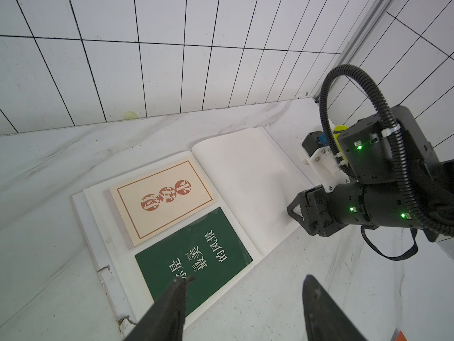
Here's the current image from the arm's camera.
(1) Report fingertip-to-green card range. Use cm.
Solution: 21.8 centimetres
